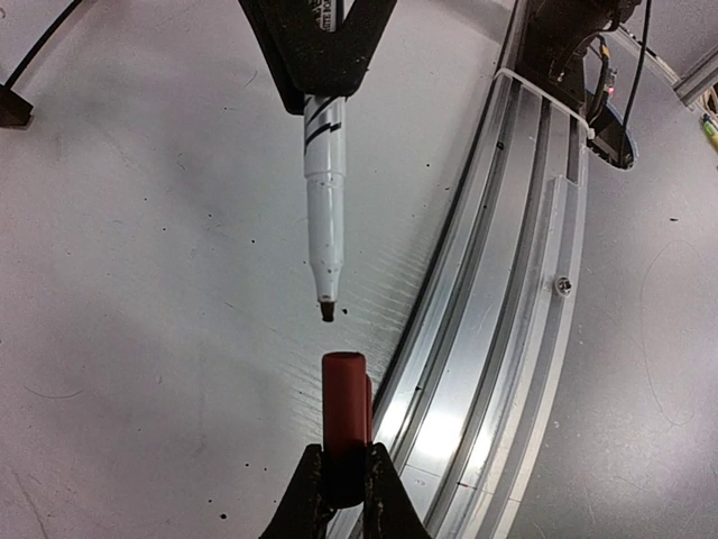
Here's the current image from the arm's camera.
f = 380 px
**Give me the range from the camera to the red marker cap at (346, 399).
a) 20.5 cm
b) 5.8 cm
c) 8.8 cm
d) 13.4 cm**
c

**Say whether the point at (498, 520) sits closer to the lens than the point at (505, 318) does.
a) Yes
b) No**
a

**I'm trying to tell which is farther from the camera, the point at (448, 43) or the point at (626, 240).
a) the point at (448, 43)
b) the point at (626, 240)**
a

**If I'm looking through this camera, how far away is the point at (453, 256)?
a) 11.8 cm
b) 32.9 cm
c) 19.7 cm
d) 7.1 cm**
c

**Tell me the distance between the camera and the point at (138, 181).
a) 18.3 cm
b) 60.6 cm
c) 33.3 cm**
a

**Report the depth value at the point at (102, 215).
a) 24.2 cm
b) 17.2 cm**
b

